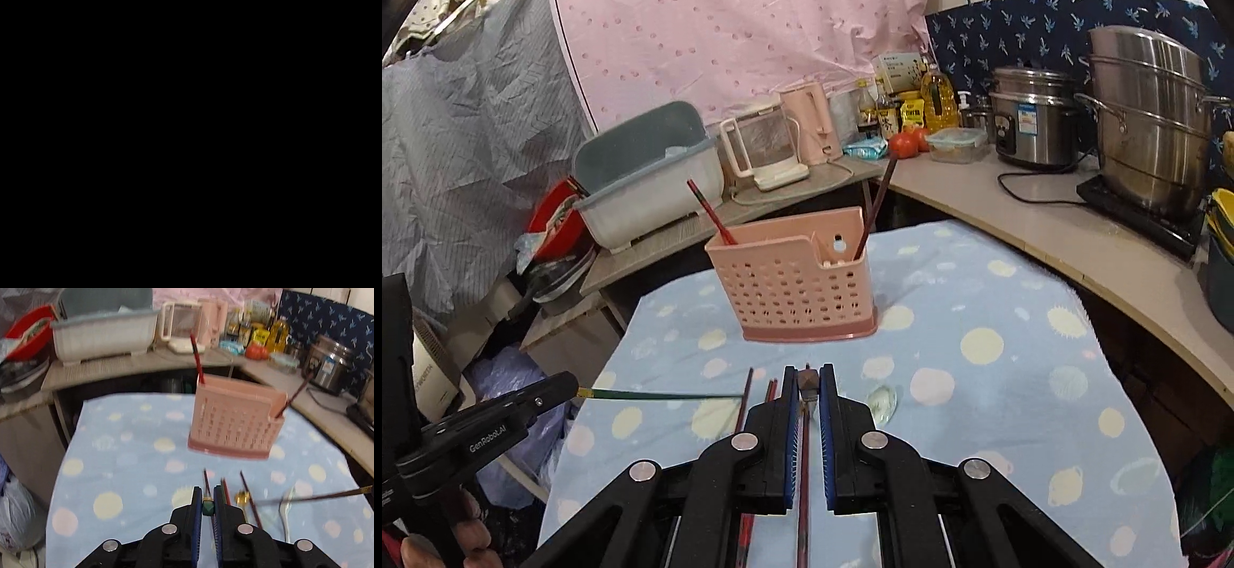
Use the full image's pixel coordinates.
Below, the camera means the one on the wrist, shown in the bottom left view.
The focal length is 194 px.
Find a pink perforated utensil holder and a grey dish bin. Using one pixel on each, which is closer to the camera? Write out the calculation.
Pink perforated utensil holder: at (238, 422), depth ≈ 36.1 cm
Grey dish bin: at (103, 329), depth ≈ 49.2 cm
Compare the depths: 36.1 < 49.2
Answer: pink perforated utensil holder
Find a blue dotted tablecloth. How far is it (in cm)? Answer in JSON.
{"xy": [112, 457], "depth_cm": 35.1}
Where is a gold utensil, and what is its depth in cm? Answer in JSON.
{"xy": [243, 498], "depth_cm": 32.3}
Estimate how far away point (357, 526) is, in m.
0.303
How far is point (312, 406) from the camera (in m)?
0.636
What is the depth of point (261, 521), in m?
0.302
